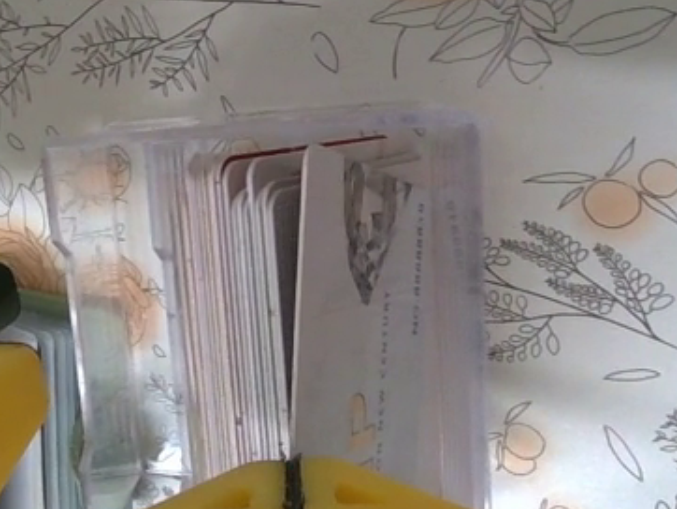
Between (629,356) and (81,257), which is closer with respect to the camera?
(629,356)

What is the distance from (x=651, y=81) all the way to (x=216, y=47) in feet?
0.34

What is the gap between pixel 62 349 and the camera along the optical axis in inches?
8.49

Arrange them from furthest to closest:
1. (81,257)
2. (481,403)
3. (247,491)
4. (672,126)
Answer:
(81,257) → (481,403) → (672,126) → (247,491)

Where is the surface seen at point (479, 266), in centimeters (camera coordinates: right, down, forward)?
(3.3, 0.3, 17.5)

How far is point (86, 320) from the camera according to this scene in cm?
22.1

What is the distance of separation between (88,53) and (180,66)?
0.03 metres

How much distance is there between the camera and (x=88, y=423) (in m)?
0.23

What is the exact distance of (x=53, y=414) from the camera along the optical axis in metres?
0.23

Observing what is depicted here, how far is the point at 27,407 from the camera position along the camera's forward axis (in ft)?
0.44

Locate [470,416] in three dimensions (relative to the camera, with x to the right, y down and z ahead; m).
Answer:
(0.031, 0.039, 0.181)

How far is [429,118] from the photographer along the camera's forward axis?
17.2 cm

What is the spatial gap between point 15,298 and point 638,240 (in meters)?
0.14

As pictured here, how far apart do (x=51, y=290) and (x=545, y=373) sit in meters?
0.15

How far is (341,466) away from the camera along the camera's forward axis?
87 mm

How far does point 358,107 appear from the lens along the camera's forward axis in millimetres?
178

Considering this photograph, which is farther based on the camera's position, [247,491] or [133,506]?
[133,506]

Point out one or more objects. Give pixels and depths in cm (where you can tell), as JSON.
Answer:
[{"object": "tray", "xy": [101, 253], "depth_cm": 21.4}, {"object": "pale card", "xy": [335, 309]}]
